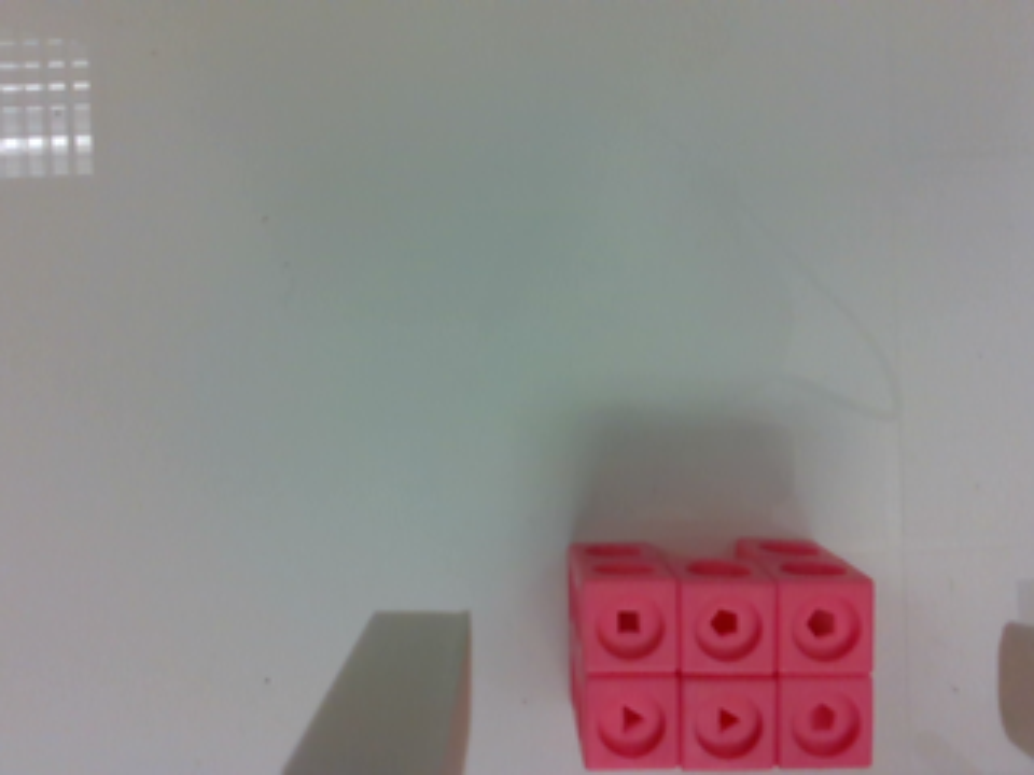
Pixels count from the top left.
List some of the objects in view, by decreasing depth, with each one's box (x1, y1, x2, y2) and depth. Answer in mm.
pink plastic cube block: [737, 536, 830, 562]; 230 mm
pink plastic cube block: [779, 675, 872, 769]; 207 mm
pink plastic cube block: [578, 672, 679, 769]; 206 mm
pink plastic cube block: [682, 678, 779, 772]; 205 mm
pink plastic cube block: [569, 546, 679, 675]; 204 mm
pink plastic cube block: [669, 559, 776, 675]; 204 mm
pink plastic cube block: [763, 559, 876, 675]; 203 mm

